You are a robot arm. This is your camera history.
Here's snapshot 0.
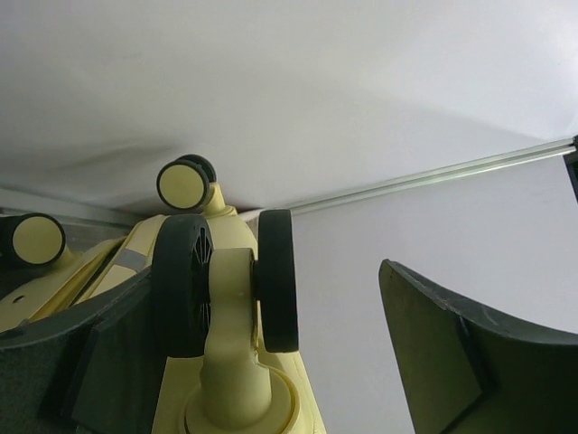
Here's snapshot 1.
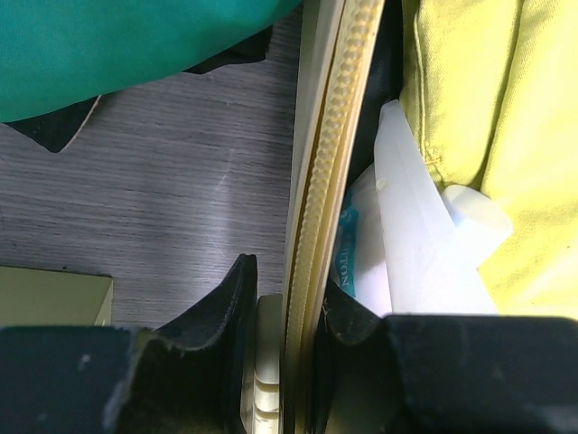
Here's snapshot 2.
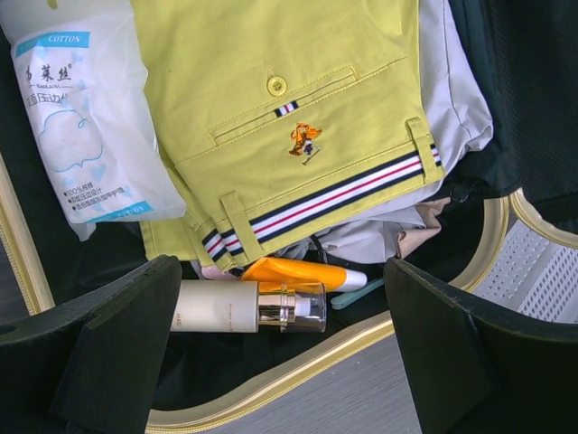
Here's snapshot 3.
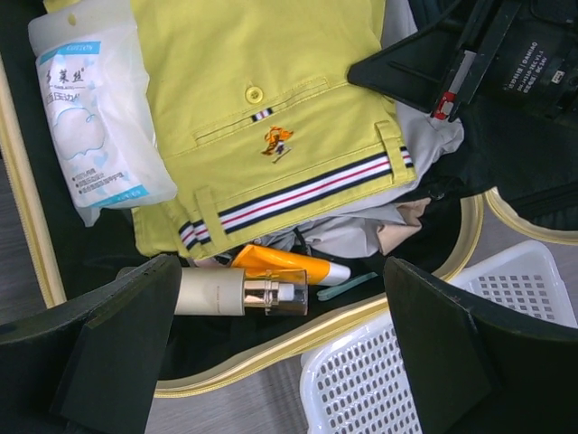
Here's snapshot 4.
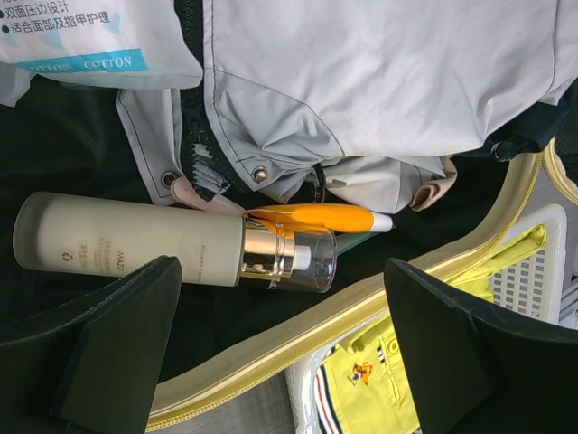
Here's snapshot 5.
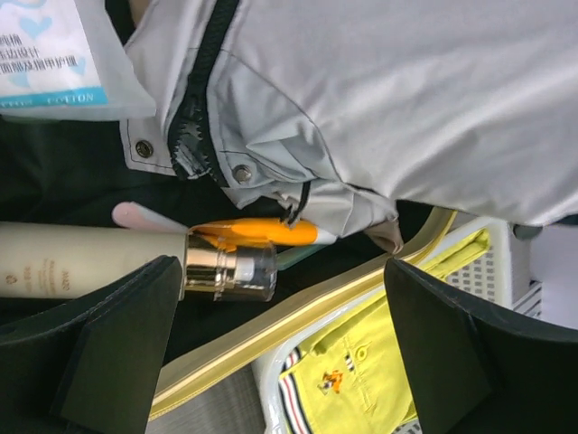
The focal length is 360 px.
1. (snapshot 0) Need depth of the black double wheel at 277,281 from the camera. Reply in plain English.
The distance from the camera to the black double wheel at 277,281 comes out to 0.120 meters.
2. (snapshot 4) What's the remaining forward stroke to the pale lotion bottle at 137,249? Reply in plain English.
The remaining forward travel before the fingers are even with the pale lotion bottle at 137,249 is 0.024 meters.
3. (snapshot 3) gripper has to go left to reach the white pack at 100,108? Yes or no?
Yes
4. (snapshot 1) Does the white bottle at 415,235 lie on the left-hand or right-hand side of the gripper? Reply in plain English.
Horizontally, the white bottle at 415,235 is offset from the gripper to the right.
